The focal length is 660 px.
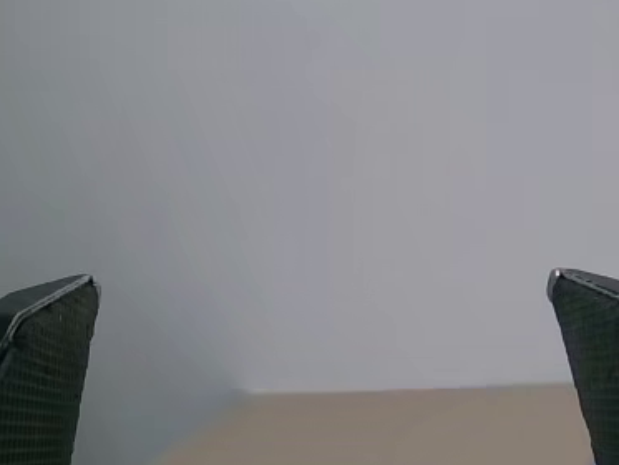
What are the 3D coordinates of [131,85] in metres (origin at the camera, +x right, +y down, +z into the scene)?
(-0.221, -0.182, 0.804)

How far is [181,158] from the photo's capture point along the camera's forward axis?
80.2cm

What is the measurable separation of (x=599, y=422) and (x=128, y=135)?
2.648 feet

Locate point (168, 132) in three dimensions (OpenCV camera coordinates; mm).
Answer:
(-174, -123, 798)

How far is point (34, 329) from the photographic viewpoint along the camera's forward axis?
73mm

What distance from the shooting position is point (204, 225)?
81.8cm

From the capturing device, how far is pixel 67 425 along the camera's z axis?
8.4cm

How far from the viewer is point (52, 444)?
0.078 meters

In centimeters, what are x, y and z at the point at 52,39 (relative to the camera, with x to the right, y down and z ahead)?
(-34.2, -25.7, 85.3)

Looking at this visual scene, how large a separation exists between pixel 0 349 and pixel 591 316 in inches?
2.98

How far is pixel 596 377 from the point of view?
0.091 metres

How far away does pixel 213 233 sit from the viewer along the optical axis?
2.672 ft

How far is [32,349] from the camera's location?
73 mm

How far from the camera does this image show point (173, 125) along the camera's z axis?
31.18 inches
